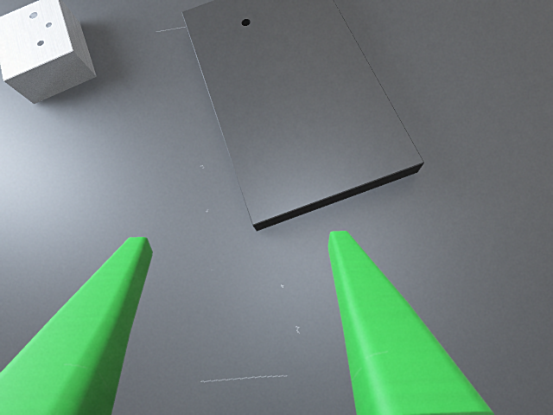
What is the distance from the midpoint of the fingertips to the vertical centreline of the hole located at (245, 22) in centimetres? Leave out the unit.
18
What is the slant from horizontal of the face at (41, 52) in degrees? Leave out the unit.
0
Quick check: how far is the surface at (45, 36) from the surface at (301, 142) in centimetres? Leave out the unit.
20
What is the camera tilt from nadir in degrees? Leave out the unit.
19
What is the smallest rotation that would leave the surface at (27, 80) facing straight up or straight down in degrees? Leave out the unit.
90
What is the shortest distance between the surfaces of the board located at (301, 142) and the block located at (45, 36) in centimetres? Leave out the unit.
8
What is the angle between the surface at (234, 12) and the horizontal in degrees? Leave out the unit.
0
